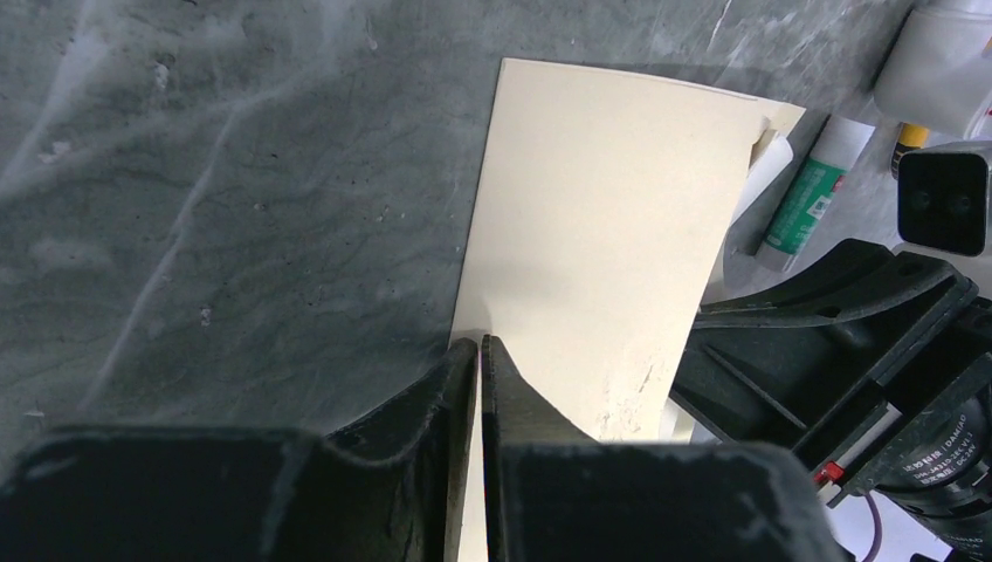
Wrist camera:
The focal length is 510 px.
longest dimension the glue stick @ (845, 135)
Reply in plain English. 8.0 cm end to end.
